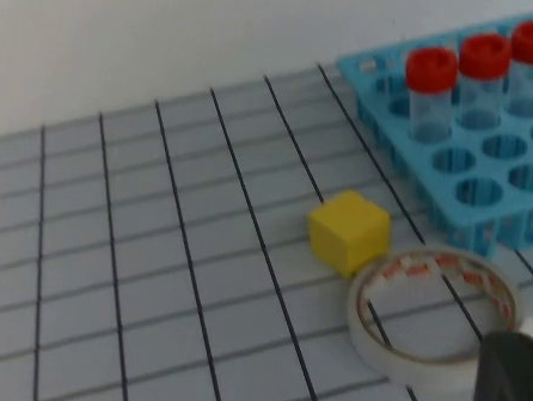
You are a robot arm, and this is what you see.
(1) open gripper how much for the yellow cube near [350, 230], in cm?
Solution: 5.3 centimetres
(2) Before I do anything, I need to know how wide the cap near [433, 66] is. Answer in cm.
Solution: 2.9 centimetres
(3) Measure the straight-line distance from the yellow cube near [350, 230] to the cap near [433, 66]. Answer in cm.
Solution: 11.2 centimetres
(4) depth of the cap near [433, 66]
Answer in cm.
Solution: 44.5 centimetres
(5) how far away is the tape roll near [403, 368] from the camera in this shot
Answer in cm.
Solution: 38.5 centimetres
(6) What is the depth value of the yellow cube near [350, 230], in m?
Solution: 0.440 metres
